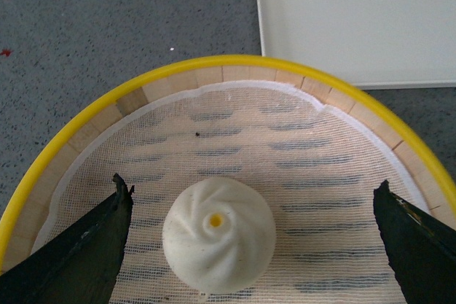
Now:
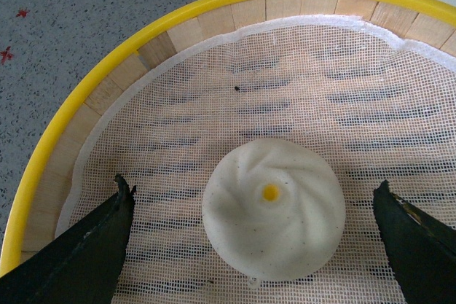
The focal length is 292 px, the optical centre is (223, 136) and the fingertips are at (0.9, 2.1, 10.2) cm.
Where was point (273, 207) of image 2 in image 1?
[217, 232]
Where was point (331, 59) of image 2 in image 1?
[273, 114]
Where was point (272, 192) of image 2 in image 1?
[217, 220]
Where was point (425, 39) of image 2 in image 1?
[338, 105]
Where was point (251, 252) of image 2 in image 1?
[199, 268]
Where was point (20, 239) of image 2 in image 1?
[0, 260]
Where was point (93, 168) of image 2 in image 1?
[68, 198]
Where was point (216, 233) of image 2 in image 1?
[173, 254]
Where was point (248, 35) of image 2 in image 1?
[208, 91]
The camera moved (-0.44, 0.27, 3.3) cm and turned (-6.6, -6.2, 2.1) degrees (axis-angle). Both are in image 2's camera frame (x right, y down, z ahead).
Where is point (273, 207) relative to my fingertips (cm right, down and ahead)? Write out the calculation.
Match in image 1: (217, 232)
Lens distortion: small
Corrected for the turn = (217, 232) rotated by (6.6, 6.2, -2.1) degrees = (251, 196)
Shift in x = 251 − 273 = -22 px
Pixels from centre = 251 − 223 = 28 px
Depth = (focal length × move right − pixels from centre × move ahead) / shift = (292 × (-0.44) − 28 × 3.3) / (-22) = (-128.48 − 92.4) / (-22) = -220.88 / (-22) = 10.0 cm
Right of the camera = (x − centre x) × depth / focal length = (273 − 223) × 10.0 / 292 = 1.7 cm
Down from the camera = (y − centre y) × depth / focal length = (207 − 136) × 10.0 / 292 = 2.4 cm
Offset = (right, down, depth) − fingertips = (1.7, 2.4, 10.0) − (0.9, 2.1, 10.2) = (0.8, 0.3, -0.2) cm
Between the fingers? yes
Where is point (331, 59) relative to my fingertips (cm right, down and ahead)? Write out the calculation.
Match in image 1: (273, 114)
Lens distortion: small
Corrected for the turn = (273, 114) rotated by (6.6, 6.2, -2.1) degrees = (306, 76)
Shift in x = 306 − 331 = -25 px
Pixels from centre = 306 − 223 = 83 px
Depth = (focal length × move right − pixels from centre × move ahead) / shift = (292 × (-0.44) − 83 × 3.3) / (-25) = (-128.48 − 273.9) / (-25) = -402.38 / (-25) = 16.1 cm
Right of the camera = (x − centre x) × depth / focal length = (331 − 223) × 16.1 / 292 = 6.0 cm
Down from the camera = (y − centre y) × depth / focal length = (59 − 136) × 16.1 / 292 = -4.2 cm
Offset = (right, down, depth) − fingertips = (6.0, -4.2, 16.1) − (0.9, 2.1, 10.2) = (5.1, -6.3, 5.9) cm
Between the fingers? no
